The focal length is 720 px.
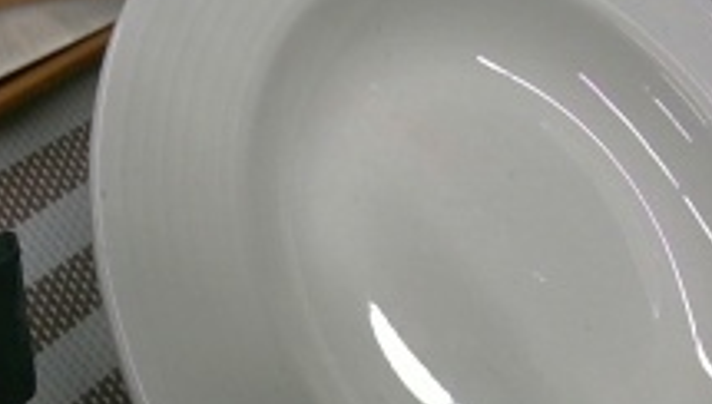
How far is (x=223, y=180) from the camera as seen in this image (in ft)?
0.417

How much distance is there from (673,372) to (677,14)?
0.341 feet

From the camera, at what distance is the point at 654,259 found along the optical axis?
0.199 m

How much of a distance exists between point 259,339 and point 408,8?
0.102 metres

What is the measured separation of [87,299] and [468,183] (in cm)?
9.7

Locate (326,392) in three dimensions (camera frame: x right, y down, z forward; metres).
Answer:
(-0.006, 0.034, 0.129)

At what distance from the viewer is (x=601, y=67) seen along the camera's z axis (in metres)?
0.211

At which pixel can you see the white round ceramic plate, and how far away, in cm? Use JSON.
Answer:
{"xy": [475, 226], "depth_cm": 18.1}

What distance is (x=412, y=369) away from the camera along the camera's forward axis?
6.14 inches

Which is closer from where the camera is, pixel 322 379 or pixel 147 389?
pixel 147 389

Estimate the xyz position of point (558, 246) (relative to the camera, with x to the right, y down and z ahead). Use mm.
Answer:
(52, 12, 190)

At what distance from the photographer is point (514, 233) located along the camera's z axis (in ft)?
0.609

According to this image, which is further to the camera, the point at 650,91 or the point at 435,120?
the point at 650,91

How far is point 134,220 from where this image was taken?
0.111 m

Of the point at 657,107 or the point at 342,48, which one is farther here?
the point at 657,107

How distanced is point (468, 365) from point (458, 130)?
0.062 meters

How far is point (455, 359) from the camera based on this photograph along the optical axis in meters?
0.162

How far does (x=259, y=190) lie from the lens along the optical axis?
0.138 meters
